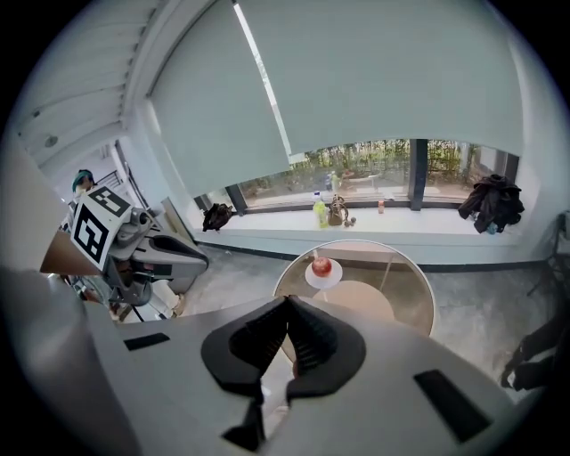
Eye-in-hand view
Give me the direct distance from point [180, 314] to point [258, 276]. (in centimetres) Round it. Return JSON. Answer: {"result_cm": 103}
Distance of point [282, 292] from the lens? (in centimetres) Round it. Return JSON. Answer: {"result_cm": 57}
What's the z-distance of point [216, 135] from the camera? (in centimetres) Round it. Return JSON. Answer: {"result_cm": 104}
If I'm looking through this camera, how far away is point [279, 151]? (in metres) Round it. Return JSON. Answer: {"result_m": 0.94}
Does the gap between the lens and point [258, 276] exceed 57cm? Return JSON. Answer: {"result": true}
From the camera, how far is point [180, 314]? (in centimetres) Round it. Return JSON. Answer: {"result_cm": 111}
